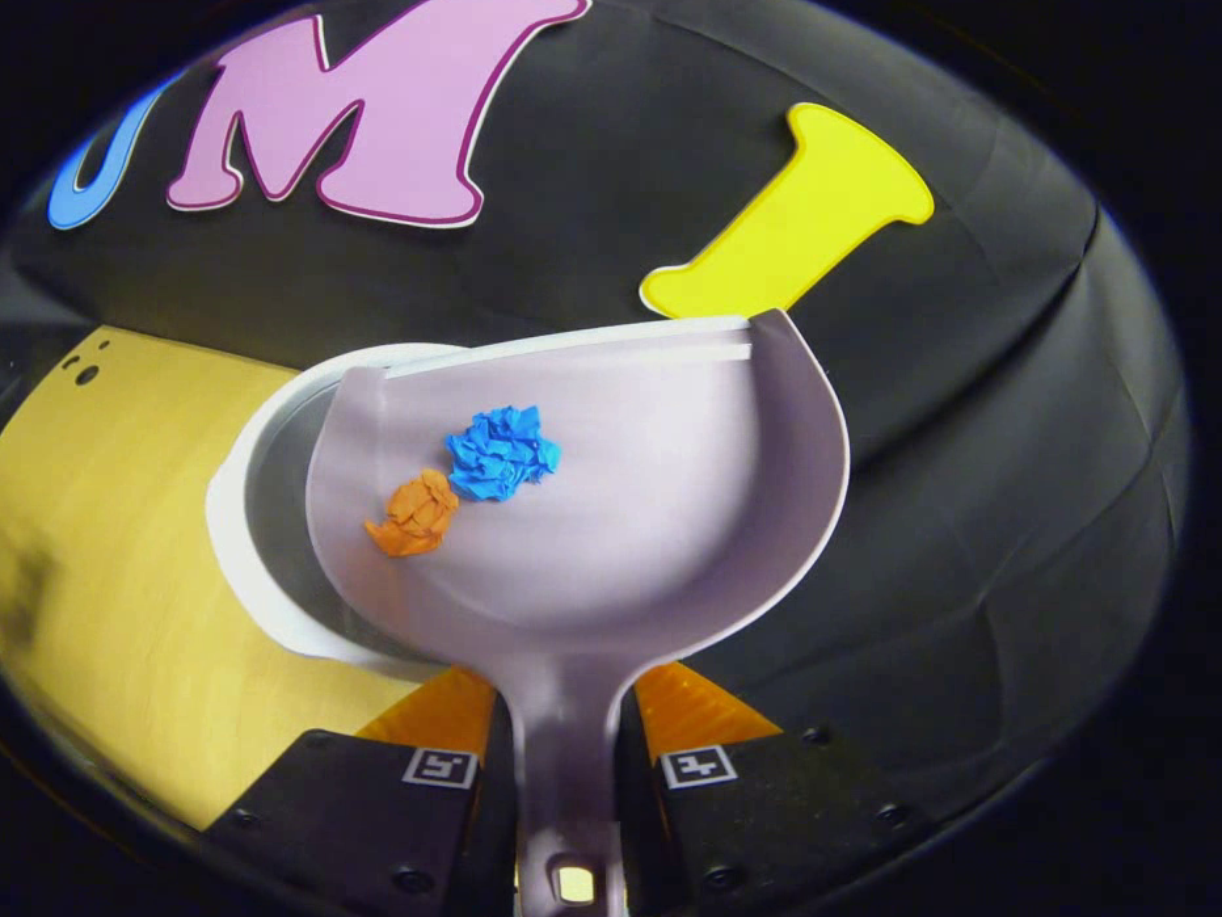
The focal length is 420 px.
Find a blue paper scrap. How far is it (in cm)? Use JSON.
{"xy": [501, 451], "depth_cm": 16.9}
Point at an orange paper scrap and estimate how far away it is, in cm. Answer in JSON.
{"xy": [414, 514], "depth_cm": 16.9}
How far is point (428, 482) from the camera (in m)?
0.174
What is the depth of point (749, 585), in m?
0.122
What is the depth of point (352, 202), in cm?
24.8
